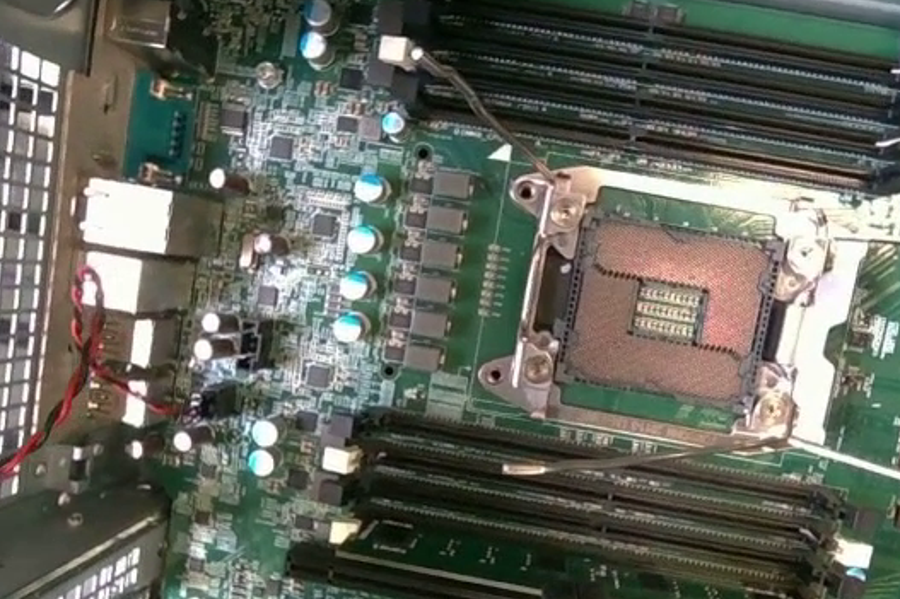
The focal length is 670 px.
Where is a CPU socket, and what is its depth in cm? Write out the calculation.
Pixel: (673, 326)
Edges: (529, 279), (827, 331)
Apparent size = √((827 - 529)² + (331 - 279)²) = 303 px
Physical size ≈ 8.7 cm
Distance from the camera = focal length · physical size / apparent size = 670 · 8.7 / 303 = 19.2 cm
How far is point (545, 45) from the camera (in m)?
0.195
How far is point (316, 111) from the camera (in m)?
0.202
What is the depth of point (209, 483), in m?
0.214
